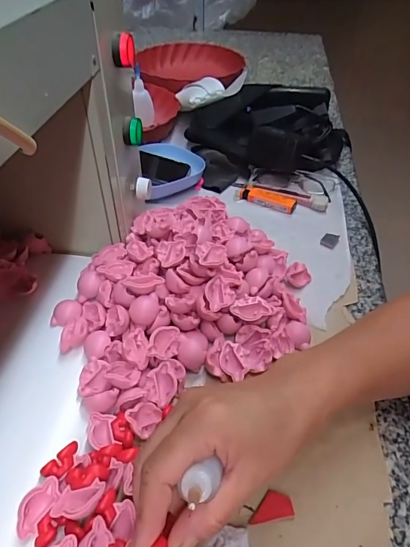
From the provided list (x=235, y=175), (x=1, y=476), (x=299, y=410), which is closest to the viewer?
(x=299, y=410)

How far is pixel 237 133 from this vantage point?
698 mm

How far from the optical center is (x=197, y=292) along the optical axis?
0.397m

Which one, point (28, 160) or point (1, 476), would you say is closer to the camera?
point (1, 476)

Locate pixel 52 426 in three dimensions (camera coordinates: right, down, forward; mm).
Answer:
(-134, 134, 349)

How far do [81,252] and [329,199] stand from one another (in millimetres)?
349

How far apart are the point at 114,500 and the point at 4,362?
0.168 meters

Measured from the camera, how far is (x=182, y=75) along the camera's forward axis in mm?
990

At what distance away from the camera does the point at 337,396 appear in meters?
0.271

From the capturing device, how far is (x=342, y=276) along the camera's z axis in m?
0.466

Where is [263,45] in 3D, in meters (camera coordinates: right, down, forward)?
(0.167, -0.647, 1.132)

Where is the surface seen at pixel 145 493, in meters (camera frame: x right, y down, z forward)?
(-0.032, 0.116, 0.210)

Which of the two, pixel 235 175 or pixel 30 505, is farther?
pixel 235 175

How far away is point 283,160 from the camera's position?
1.936ft

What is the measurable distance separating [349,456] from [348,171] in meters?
0.470

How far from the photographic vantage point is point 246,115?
0.704 m

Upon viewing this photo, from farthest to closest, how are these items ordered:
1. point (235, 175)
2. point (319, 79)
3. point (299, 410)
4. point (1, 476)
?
point (319, 79), point (235, 175), point (1, 476), point (299, 410)

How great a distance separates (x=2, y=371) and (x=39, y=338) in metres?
0.048

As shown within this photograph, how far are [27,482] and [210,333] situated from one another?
0.196 m

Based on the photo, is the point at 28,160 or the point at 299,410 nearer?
the point at 299,410

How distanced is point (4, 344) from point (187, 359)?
0.176 m

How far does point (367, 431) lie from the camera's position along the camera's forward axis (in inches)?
13.37

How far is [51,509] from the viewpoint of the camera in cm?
27.3
